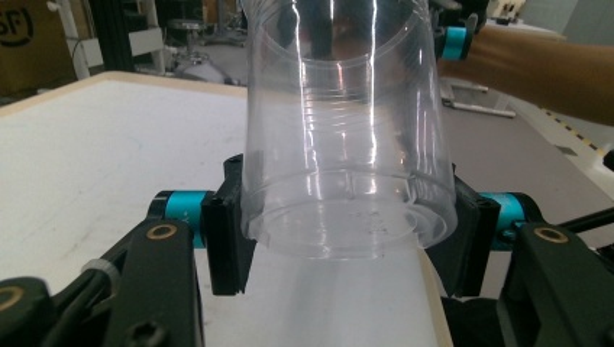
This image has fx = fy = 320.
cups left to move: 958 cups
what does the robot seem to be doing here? it seems to be gripping a see-through cup over a table.
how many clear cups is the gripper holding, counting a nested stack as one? just one
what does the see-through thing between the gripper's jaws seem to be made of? clear plastic
Distance of the point at <207, 125> relative to the spot at pixel <94, 158>? (in cm) Digits only. 14.6
How far away does the point at <207, 125> sit from the point where this was shot? (in cm) Digits only. 44.0
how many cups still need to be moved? there are 958 cups left to move.
what depth is the point at <462, 194> at
(in cm) Digits only. 8.9
how far away is the spot at pixel <94, 158> from the camera in this shot
(in cm) Digits only. 33.9
